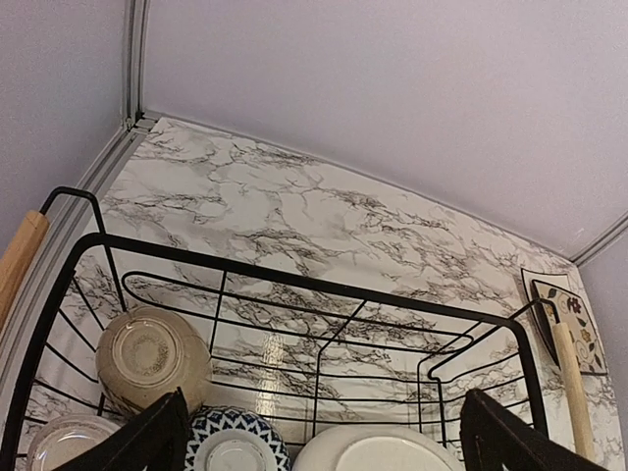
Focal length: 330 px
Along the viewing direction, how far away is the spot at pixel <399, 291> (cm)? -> 47.8 cm
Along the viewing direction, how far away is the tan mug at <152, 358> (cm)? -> 23.2 cm
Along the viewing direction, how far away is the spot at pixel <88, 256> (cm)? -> 33.8 cm
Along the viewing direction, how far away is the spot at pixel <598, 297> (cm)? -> 70.3 cm
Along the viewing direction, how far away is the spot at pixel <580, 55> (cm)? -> 38.4 cm
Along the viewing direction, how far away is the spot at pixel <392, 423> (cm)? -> 33.2 cm
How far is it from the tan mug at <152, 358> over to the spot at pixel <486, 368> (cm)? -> 46.1 cm
